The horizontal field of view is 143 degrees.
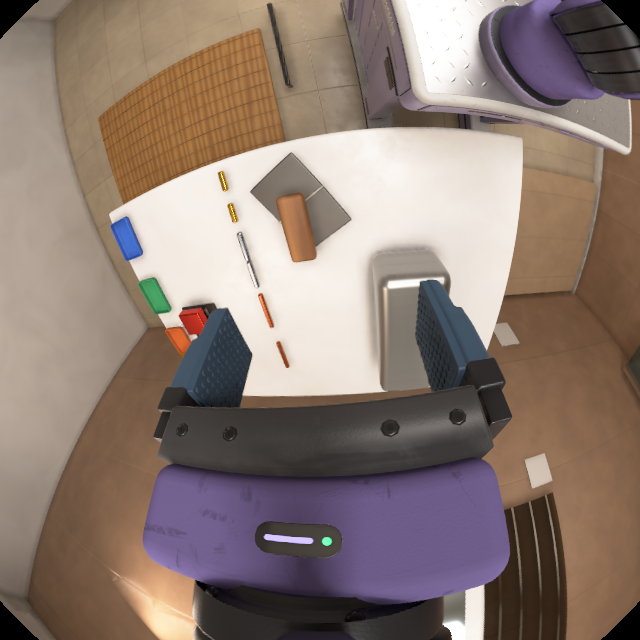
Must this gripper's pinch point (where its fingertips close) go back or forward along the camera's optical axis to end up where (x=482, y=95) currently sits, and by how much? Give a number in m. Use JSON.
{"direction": "forward", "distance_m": 0.096}

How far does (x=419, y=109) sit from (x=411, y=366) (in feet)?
1.904

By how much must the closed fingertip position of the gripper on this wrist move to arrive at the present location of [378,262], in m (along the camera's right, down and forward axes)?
(0.124, -0.126, 0.406)

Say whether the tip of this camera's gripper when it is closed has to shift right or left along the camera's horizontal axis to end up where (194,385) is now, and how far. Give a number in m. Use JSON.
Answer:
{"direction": "left", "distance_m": 0.052}

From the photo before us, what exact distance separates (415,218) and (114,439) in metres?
1.813

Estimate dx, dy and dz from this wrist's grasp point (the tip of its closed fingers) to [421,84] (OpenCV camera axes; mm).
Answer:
(145, -344, 109)

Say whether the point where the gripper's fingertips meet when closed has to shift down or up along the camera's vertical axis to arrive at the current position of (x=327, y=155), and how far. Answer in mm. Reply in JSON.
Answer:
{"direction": "up", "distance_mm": 338}

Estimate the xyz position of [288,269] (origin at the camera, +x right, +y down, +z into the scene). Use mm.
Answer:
(-79, -127, 633)

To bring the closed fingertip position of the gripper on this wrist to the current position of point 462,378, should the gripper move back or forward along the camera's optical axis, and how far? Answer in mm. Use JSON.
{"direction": "back", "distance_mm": 55}

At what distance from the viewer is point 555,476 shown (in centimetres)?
56.9

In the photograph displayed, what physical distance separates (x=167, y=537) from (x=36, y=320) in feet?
6.328

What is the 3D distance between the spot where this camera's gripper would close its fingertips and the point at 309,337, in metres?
0.646

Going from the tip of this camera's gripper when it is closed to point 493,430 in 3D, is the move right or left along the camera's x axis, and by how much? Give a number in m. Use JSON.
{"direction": "right", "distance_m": 0.050}

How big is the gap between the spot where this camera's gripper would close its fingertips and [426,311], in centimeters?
5.1

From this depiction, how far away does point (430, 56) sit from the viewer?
0.205m

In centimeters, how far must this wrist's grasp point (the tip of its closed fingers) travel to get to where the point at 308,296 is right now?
55.3

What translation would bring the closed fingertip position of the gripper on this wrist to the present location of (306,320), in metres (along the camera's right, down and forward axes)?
(-0.041, 0.000, 0.602)

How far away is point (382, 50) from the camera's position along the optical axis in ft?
1.223

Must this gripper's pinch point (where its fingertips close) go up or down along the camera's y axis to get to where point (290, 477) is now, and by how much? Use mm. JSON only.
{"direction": "down", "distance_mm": 38}

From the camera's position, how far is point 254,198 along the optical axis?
0.521m
